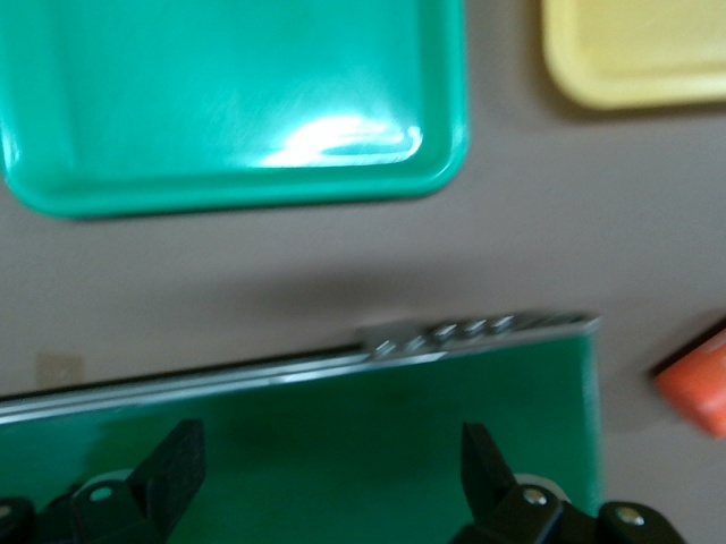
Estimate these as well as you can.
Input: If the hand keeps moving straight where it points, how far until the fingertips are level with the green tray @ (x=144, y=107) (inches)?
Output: To be level with the green tray @ (x=144, y=107), the gripper must still advance 4.3 inches.
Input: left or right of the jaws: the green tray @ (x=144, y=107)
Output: To reach the green tray @ (x=144, y=107), the hand has to go left.
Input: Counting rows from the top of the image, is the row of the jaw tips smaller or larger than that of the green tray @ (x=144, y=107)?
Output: The row number is larger for the jaw tips.
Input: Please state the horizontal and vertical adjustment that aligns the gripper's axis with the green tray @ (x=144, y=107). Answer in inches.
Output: Aligning the claw with the green tray @ (x=144, y=107) in the gripper's own frame takes 4.6 inches left and 5.7 inches up.
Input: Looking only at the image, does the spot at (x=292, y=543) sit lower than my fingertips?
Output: Yes.
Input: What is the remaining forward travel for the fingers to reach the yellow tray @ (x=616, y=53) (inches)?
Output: For the fingertips to be even with the yellow tray @ (x=616, y=53), the arm must advance 4.6 inches.
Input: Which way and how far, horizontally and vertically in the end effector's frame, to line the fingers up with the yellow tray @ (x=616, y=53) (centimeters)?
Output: The alignment correction needed for the yellow tray @ (x=616, y=53) in the gripper's frame is 16.2 centimeters right and 17.9 centimeters up.
